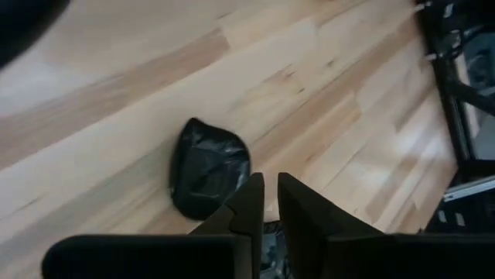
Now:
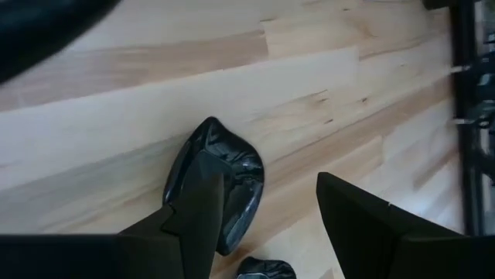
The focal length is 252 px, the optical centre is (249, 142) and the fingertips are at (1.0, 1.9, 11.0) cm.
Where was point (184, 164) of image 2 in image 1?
[179, 162]
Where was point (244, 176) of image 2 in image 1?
[230, 159]
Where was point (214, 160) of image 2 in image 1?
[204, 153]
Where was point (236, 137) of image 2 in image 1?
[217, 129]
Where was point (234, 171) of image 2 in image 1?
[223, 157]
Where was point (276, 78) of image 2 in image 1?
[242, 67]
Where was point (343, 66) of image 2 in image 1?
[302, 38]
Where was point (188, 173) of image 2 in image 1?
[185, 169]
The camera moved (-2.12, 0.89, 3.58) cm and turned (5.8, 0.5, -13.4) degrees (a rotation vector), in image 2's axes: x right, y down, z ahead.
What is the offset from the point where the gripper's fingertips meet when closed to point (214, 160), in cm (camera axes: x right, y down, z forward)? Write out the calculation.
In image 1: (204, 153)
Lens distortion: small
Without the rotation = (204, 153) rotated by (-5.8, -0.5, 13.4) degrees = (197, 167)
Parallax in x = 197 − 214 = -17 px
Pixels from centre = 197 − 249 = -52 px
Depth = (focal length × move right − pixels from centre × move ahead) ÷ parallax = (252 × (-2.12) − (-52) × 3.58) ÷ (-17) = (-534.24 − (-186.16)) ÷ (-17) = -348.08 ÷ (-17) = 20.5 cm
Right of the camera = (x − centre x) × depth ÷ focal length = (214 − 249) × 20.5 ÷ 252 = -2.8 cm
Down from the camera = (y − centre y) × depth ÷ focal length = (160 − 142) × 20.5 ÷ 252 = 1.5 cm
Offset = (right, down, depth) − fingertips = (-2.8, 1.5, 20.5) − (1.0, 1.9, 11.0) = (-3.8, -0.4, 9.5) cm
Between the fingers? no
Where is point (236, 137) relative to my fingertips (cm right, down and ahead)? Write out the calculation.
In image 1: (217, 129)
Lens distortion: small
Without the rotation = (217, 129) rotated by (-5.8, -0.5, 13.4) degrees = (216, 147)
Parallax in x = 216 − 236 = -20 px
Pixels from centre = 216 − 249 = -33 px
Depth = (focal length × move right − pixels from centre × move ahead) ÷ parallax = (252 × (-2.12) − (-33) × 3.58) ÷ (-20) = (-534.24 − (-118.14)) ÷ (-20) = -416.1 ÷ (-20) = 20.8 cm
Right of the camera = (x − centre x) × depth ÷ focal length = (236 − 249) × 20.8 ÷ 252 = -1.1 cm
Down from the camera = (y − centre y) × depth ÷ focal length = (137 − 142) × 20.8 ÷ 252 = -0.4 cm
Offset = (right, down, depth) − fingertips = (-1.1, -0.4, 20.8) − (1.0, 1.9, 11.0) = (-2.1, -2.3, 9.8) cm
Between the fingers? no
